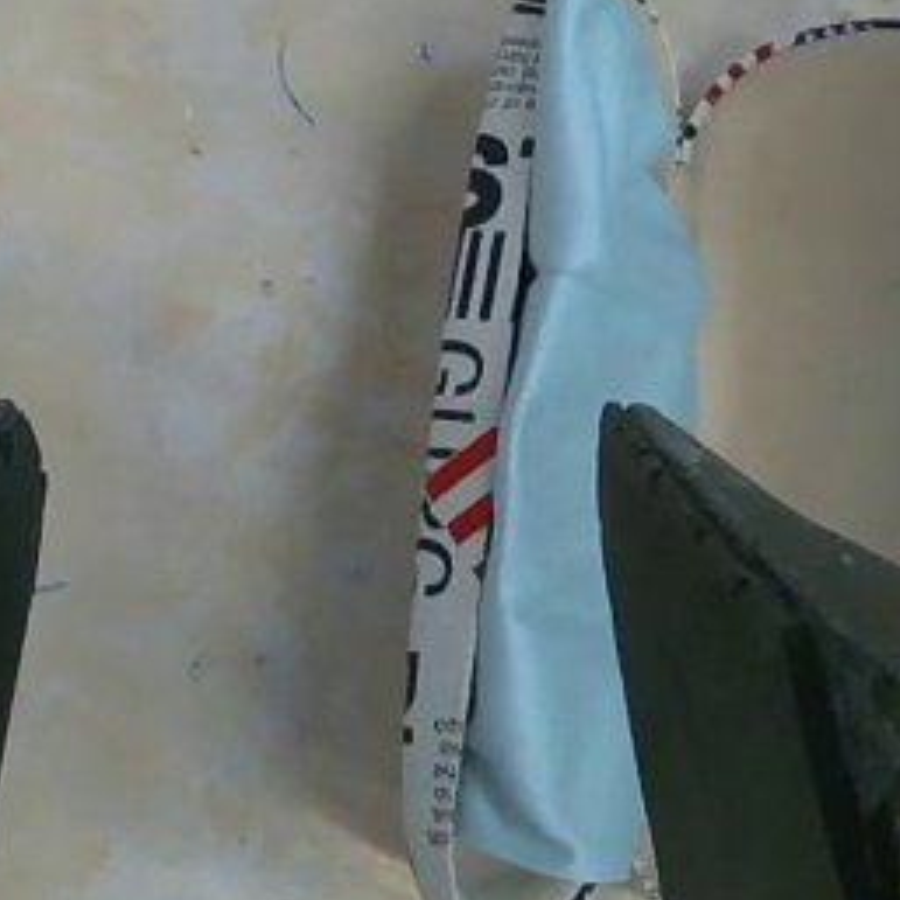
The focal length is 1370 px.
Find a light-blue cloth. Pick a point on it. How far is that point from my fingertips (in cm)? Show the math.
Where the fingertips would meet: at (320, 445), depth ≈ 14.9 cm
Light-blue cloth: at (618, 299), depth ≈ 20.7 cm
Forward = object depth - fingertip depth = 20.7 - 14.9 = 5.8 cm
Right of the fingertips ≈ 4.5 cm
Down from the fingertips ≈ -1.4 cm
Straight-line distance = √(forward² + right² + down²) = √(5.8² + 4.5² + (-1.4)²) = 7.5 cm
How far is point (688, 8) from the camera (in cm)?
27.8
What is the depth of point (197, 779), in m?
0.232
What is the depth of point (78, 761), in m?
0.230
